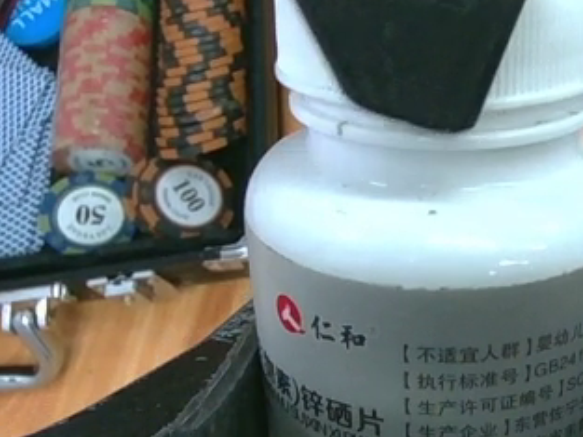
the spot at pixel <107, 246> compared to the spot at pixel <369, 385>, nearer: the spot at pixel <369, 385>
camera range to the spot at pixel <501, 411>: 8.5 cm
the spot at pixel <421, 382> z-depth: 8.4 cm
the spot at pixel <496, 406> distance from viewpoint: 8.5 cm
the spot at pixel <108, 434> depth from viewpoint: 8.4 cm
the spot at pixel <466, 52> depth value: 6.8 cm
